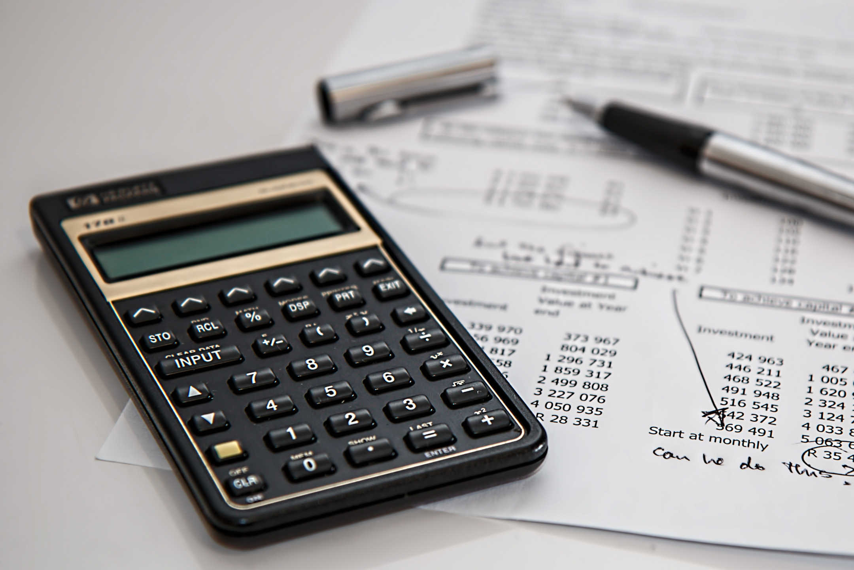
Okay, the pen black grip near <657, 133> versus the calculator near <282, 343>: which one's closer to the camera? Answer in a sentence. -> Between the pen black grip near <657, 133> and the calculator near <282, 343>, the lens is nearest to the calculator.
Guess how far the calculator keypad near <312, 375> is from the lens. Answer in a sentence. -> The camera depth at the calculator keypad near <312, 375> is 324 mm.
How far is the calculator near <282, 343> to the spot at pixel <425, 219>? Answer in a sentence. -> The calculator near <282, 343> and the spot at pixel <425, 219> sit about 87 mm from each other.
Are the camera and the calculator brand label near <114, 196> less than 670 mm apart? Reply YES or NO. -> YES
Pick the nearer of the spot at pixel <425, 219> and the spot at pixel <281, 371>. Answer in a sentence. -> Between the spot at pixel <425, 219> and the spot at pixel <281, 371>, the lens is nearest to the spot at pixel <281, 371>.
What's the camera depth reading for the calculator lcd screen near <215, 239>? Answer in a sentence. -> Seen from the camera, the calculator lcd screen near <215, 239> lies at a depth of 366 mm.
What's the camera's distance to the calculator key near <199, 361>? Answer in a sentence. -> Looking through the camera, the calculator key near <199, 361> is about 325 mm away.
